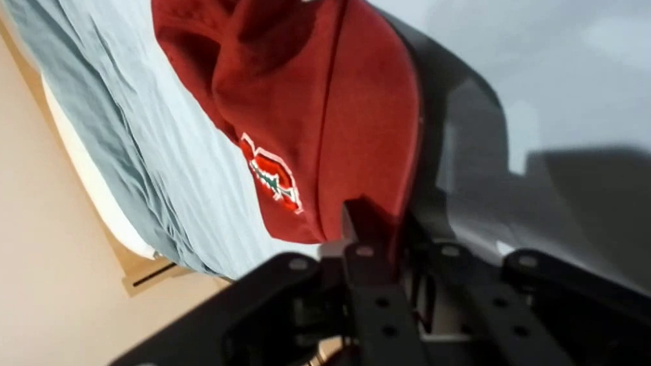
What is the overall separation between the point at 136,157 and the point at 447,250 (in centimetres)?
107.1

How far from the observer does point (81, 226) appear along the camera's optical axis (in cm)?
139.8

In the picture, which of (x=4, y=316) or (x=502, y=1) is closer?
(x=502, y=1)

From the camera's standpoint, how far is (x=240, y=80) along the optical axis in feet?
0.657

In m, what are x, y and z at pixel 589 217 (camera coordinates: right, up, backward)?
(0.077, -0.010, -0.145)

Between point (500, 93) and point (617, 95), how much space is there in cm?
3.4

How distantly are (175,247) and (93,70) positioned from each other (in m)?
0.463

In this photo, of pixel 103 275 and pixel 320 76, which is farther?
pixel 103 275

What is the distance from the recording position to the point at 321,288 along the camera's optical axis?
0.395 feet

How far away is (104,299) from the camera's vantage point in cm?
142.4

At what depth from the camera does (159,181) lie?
98.2cm

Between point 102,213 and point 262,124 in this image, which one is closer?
point 262,124

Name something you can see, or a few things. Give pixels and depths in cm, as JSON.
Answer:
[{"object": "red cap", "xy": [279, 95], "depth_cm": 19.5}]

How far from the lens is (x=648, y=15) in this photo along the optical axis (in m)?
0.110

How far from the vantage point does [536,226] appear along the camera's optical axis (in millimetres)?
163

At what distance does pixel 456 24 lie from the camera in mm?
153

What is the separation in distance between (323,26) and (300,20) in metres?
0.012

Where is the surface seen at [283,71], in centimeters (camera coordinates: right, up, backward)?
(-1.7, 4.6, -19.4)
